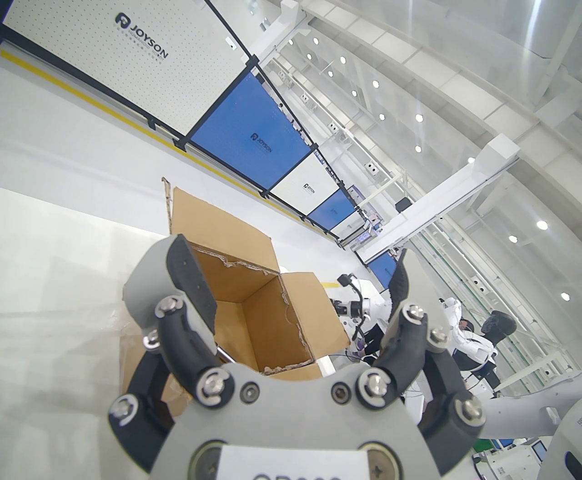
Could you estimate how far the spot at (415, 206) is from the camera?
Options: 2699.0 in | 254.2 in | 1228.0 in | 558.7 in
254.2 in
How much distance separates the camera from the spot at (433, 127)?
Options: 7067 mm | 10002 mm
7067 mm
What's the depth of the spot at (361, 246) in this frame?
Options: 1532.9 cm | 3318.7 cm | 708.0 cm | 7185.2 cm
708.0 cm
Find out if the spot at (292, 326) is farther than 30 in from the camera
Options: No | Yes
No
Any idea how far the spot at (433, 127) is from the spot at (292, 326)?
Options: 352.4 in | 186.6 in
352.4 in
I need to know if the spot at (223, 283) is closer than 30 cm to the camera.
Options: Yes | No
No
